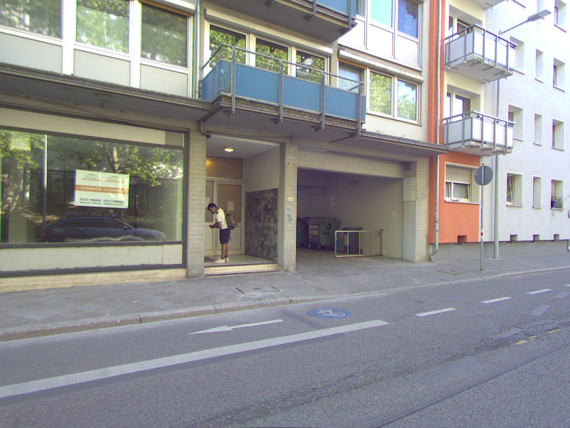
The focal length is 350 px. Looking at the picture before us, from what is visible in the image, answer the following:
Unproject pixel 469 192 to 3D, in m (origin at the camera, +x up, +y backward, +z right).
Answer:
(0.83, -13.95, 7.29)

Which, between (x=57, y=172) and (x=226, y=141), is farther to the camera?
(x=57, y=172)

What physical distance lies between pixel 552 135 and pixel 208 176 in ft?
56.3

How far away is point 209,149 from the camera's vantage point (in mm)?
10699

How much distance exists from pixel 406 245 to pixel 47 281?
10.5 m

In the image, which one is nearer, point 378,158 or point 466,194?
point 378,158

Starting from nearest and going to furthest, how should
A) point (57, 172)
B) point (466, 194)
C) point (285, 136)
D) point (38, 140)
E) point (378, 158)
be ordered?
1. point (38, 140)
2. point (285, 136)
3. point (378, 158)
4. point (466, 194)
5. point (57, 172)

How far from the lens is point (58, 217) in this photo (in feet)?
61.1

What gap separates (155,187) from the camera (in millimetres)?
11200

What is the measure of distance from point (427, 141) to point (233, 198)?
21.0 feet

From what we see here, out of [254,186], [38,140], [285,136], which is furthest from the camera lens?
[254,186]

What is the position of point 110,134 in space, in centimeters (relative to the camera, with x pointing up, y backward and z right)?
(160, -739, -369)

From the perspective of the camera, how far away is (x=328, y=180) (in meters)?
16.5

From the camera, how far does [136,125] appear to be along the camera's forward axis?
7643mm

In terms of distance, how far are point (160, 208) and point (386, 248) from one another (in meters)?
8.26

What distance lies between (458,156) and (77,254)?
12.5m

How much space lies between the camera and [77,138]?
7424mm

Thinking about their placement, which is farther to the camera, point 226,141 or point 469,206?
point 469,206

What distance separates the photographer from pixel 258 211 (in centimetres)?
1078

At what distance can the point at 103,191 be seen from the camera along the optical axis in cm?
739

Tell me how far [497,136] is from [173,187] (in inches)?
436

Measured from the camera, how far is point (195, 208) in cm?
823

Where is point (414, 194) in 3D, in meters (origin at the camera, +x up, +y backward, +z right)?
(0.62, -12.11, 4.47)
